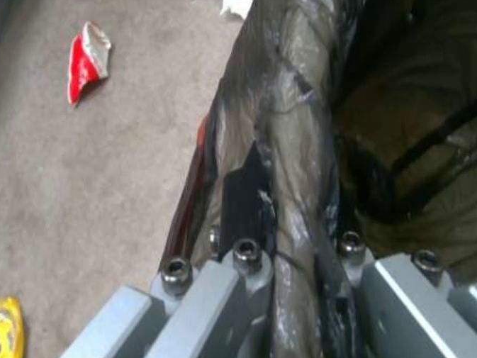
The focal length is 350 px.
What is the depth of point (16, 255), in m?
0.608
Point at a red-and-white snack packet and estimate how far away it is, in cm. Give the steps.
Position in the image: (89, 50)
Edges: (69, 62), (107, 66)
Size in the image = √((107 − 69)² + (66 − 62)²) = 38 px
Actual size ≈ 8.8 cm
Distance = focal length × actual size ÷ size in the image = 350 × 8.8 ÷ 38 = 81.1 cm
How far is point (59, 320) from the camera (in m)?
0.539
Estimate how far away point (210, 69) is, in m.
0.742
